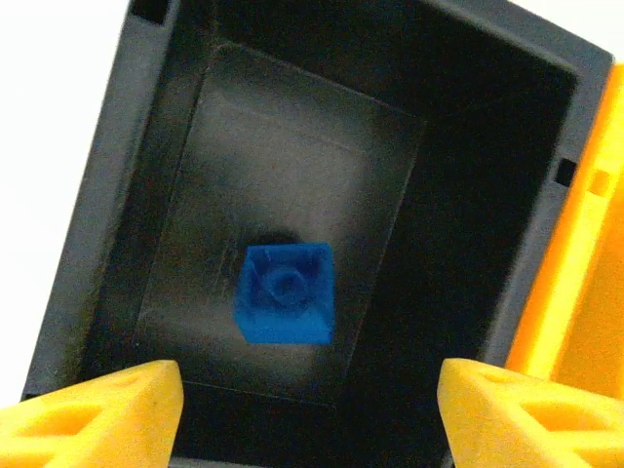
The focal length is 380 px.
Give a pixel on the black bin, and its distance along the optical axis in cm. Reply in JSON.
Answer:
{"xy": [98, 195], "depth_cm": 8.0}

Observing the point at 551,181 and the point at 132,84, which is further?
the point at 551,181

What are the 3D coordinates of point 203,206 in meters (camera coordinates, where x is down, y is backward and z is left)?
(-0.012, -0.158, 0.043)

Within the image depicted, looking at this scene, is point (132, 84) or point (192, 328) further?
point (192, 328)

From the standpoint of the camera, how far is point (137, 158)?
0.08m

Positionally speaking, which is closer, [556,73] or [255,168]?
[556,73]

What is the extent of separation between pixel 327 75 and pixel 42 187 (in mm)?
121

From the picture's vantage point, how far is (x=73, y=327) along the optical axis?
82mm

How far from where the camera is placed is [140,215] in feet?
0.34

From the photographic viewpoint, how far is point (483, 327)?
11.1cm

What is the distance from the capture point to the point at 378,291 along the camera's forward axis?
17.4cm

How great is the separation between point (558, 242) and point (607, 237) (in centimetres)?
13.3

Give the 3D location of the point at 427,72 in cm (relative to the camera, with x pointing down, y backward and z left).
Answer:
(-5.4, -12.7, -4.0)

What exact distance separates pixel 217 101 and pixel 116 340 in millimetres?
97

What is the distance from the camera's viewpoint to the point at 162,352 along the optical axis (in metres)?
0.16

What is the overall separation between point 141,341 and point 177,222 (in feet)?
0.17

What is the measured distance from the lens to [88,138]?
0.15m

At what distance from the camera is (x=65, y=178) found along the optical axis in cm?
14.8
